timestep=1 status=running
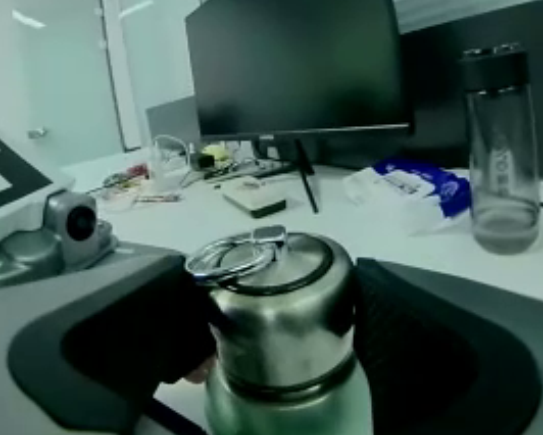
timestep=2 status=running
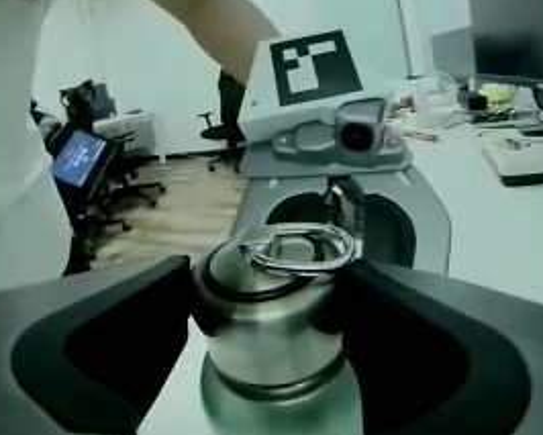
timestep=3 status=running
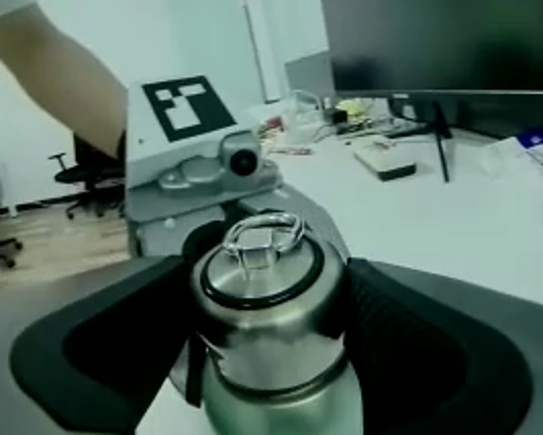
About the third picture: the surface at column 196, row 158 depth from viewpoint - 7.3 in.
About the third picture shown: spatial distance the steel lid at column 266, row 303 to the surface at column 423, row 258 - 10.0 in.
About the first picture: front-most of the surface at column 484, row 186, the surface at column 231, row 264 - The surface at column 231, row 264.
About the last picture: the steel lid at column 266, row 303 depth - 3.6 in.
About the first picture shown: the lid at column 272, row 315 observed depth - 3.6 in.
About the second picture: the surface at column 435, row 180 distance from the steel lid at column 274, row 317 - 17.2 in.
